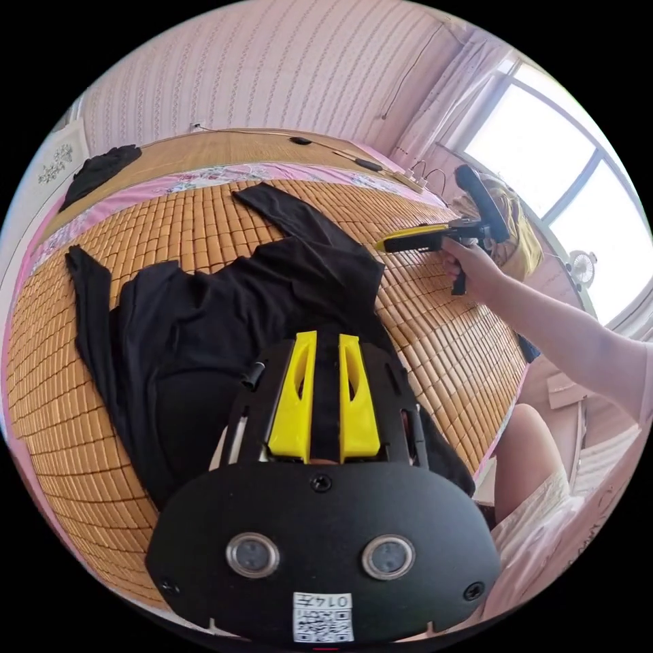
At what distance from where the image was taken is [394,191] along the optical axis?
0.669m

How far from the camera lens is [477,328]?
1.315 ft

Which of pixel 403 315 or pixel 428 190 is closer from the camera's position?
pixel 403 315

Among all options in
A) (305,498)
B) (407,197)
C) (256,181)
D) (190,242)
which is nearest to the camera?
(305,498)

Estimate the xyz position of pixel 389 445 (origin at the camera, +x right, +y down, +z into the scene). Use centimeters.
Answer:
(2.1, 4.1, 6.0)

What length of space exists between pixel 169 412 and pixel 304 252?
28.8 cm

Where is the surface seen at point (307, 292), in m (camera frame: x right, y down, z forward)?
(-0.034, -0.059, 0.274)

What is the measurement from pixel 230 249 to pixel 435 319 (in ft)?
1.334

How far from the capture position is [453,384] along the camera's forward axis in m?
0.297

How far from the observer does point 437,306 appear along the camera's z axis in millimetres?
376

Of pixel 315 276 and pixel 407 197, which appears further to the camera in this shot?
pixel 407 197

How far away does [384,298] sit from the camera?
1.095ft

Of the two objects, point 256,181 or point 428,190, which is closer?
point 256,181

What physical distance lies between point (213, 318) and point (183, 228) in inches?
9.08

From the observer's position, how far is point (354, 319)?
28.1 centimetres

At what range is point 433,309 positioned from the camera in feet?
1.201

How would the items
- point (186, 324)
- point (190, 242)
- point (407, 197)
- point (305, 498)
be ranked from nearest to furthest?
point (305, 498) → point (186, 324) → point (190, 242) → point (407, 197)

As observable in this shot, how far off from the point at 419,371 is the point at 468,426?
0.494 feet

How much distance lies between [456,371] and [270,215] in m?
0.481

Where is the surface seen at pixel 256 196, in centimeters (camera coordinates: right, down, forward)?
(-17.7, -32.2, 36.2)

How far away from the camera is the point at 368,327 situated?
282 millimetres

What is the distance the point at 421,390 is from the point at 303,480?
10.80 inches

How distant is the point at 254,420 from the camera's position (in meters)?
0.067
